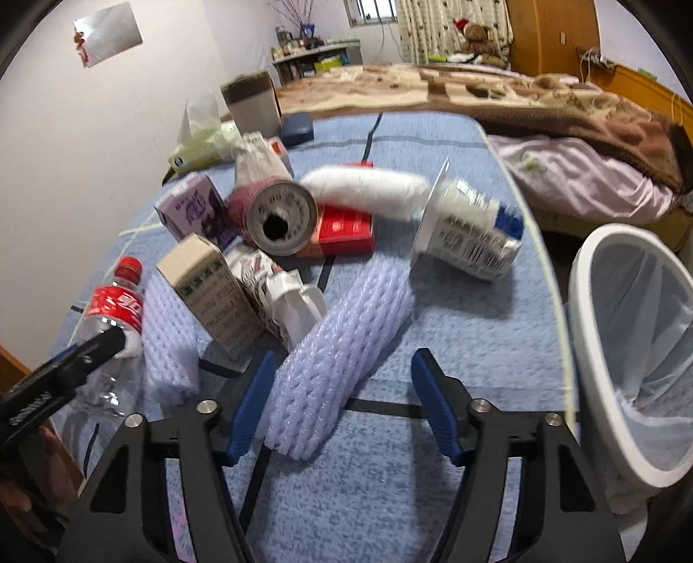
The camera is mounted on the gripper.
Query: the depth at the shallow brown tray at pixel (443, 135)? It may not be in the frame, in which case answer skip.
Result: skip
Query: From the camera, how far is the surface at (109, 298)?
Result: Approx. 5.8 inches.
Query: Depth of the surface at (369, 292) from the viewer?
Result: Approx. 5.3 inches.
Query: Find a lavender foam sleeve and give the pixel. It may not be in the frame, in which case answer skip.
Result: (338, 360)
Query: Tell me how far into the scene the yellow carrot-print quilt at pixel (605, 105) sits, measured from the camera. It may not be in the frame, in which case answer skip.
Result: skip
